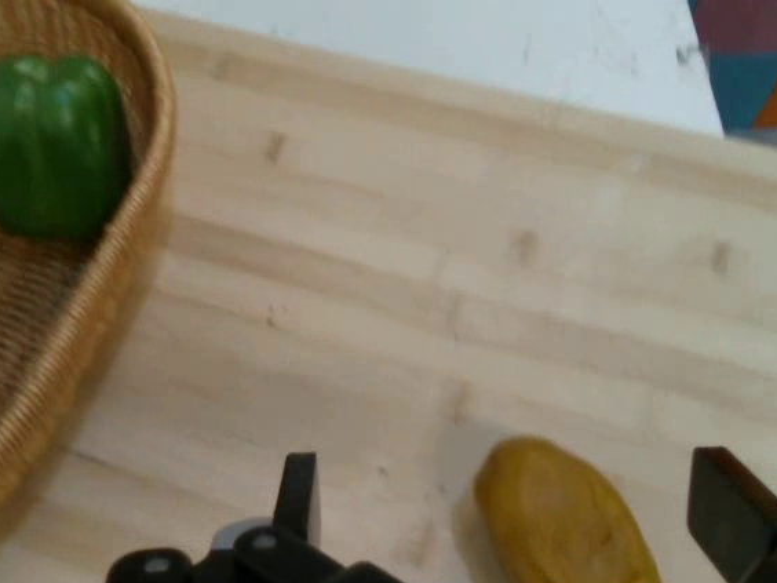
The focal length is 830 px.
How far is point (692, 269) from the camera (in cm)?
43.0
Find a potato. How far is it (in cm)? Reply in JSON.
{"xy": [569, 543], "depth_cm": 31.7}
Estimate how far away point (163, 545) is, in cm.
37.9
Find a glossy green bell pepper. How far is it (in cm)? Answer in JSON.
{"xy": [51, 124], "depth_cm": 38.8}
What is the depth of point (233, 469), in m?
0.395
